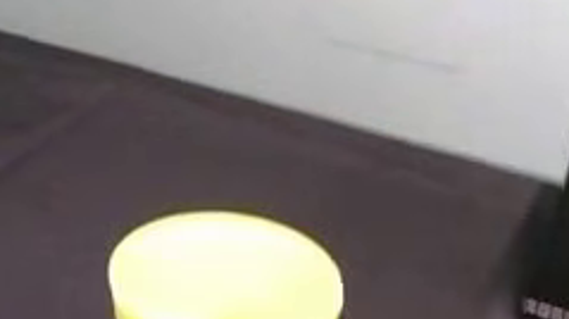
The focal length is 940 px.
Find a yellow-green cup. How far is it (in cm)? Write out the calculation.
Pixel: (215, 291)
Edge pixels: (114, 315), (338, 279)
Apparent size = sqrt((338 - 114)**2 + (315 - 279)**2) = 227 px
Actual size ~ 6.3 cm
Depth = focal length * actual size / apparent size = 940 * 6.3 / 227 = 26.1 cm
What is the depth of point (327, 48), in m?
0.825
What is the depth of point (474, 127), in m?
0.791
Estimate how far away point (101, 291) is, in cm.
39.3
